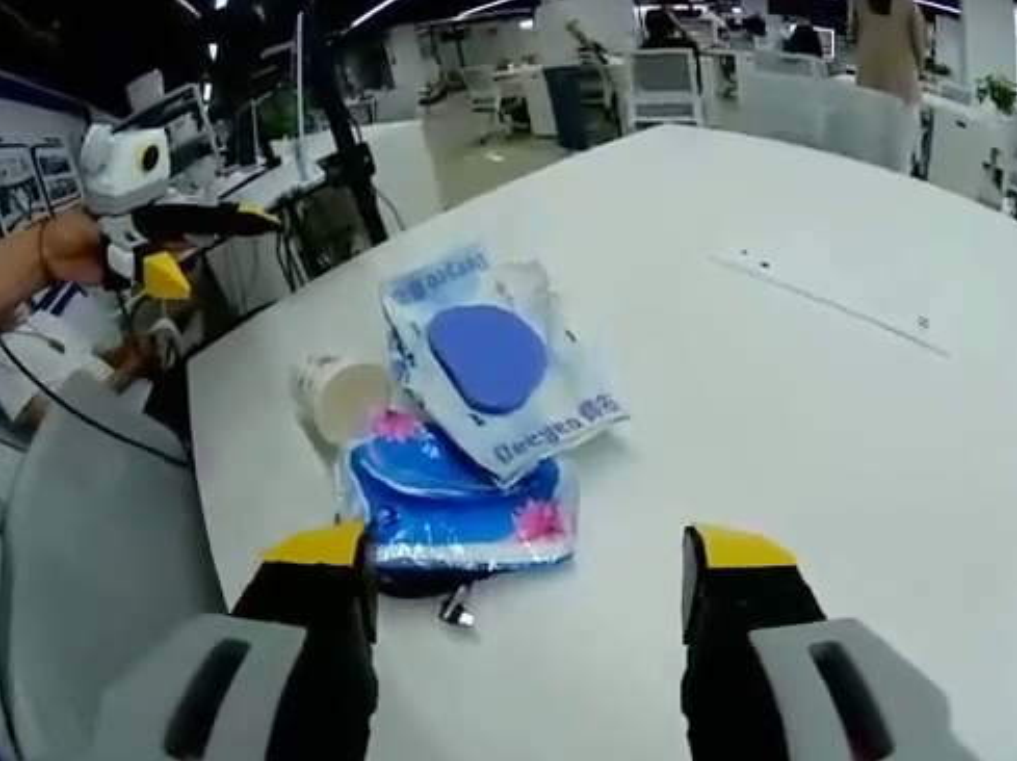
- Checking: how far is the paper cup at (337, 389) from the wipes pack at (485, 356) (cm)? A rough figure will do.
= 12
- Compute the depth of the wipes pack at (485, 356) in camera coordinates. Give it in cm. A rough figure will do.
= 32
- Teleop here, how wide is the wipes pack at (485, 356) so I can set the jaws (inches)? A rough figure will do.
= 5
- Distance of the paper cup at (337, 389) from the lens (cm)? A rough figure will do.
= 31
